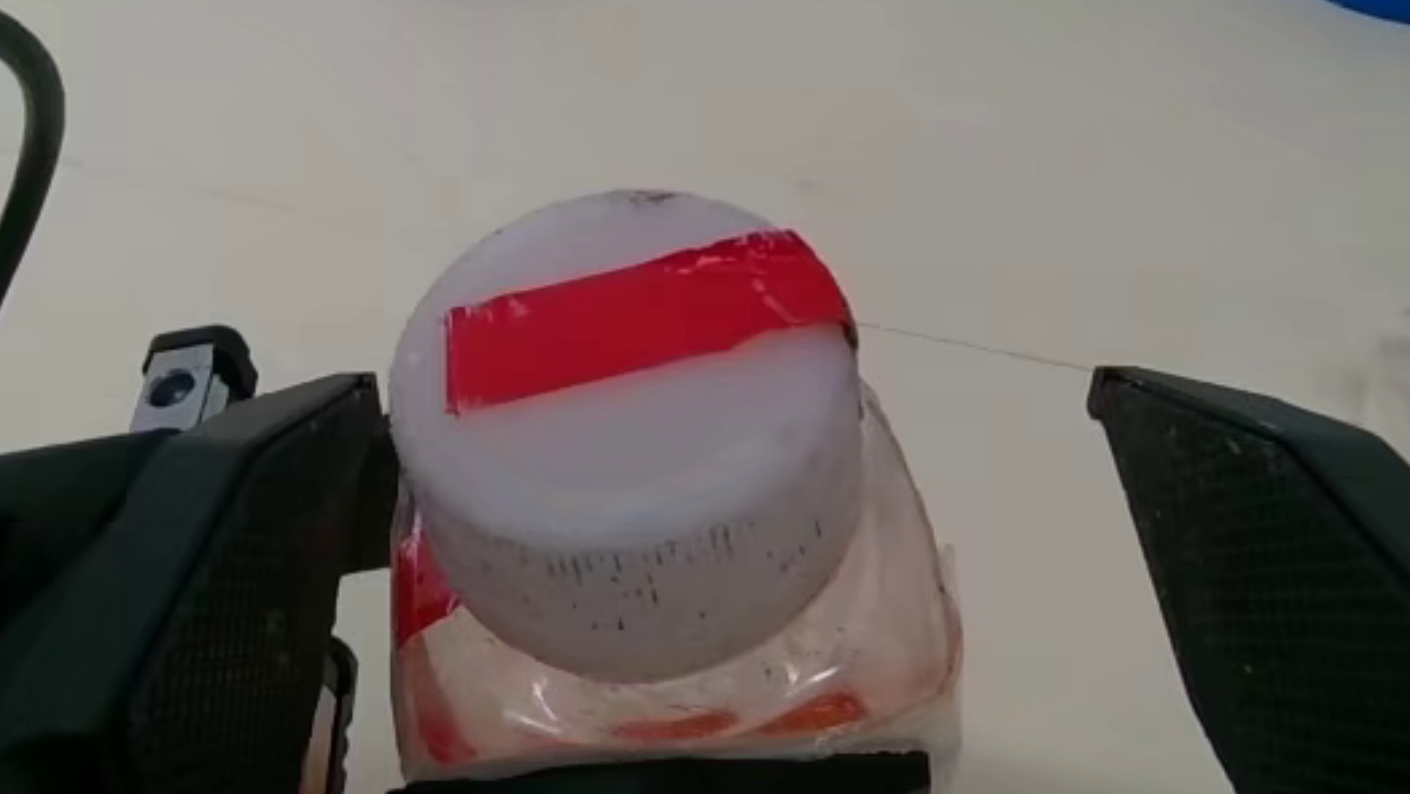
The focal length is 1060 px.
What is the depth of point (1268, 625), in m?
0.076
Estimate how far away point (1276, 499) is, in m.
0.075
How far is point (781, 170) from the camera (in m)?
0.410
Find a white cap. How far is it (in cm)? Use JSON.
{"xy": [639, 523], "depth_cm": 8.1}
